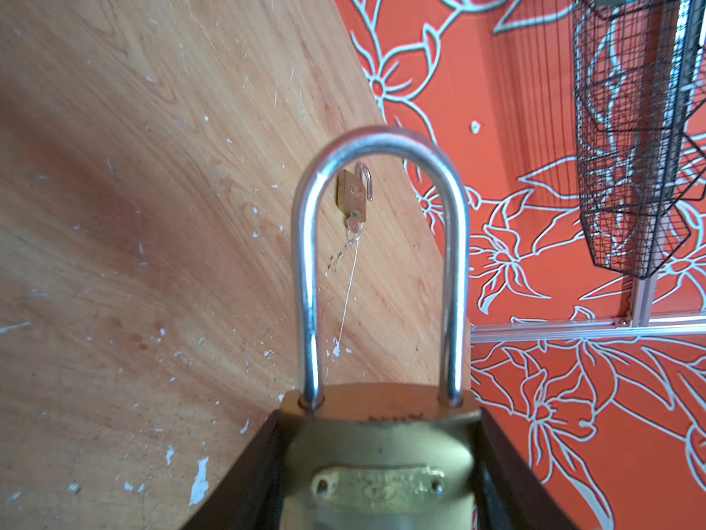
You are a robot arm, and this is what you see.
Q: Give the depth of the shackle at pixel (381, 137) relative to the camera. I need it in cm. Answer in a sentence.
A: From where the picture was taken, the shackle at pixel (381, 137) is about 6.9 cm away.
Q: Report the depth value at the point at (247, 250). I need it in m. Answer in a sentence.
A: Measured from the camera, the point at (247, 250) is 0.219 m away.
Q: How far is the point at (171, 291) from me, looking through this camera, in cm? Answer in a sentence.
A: The estimated depth of the point at (171, 291) from the camera is 17.2 cm.
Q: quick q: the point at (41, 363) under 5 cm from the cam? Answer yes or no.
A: No
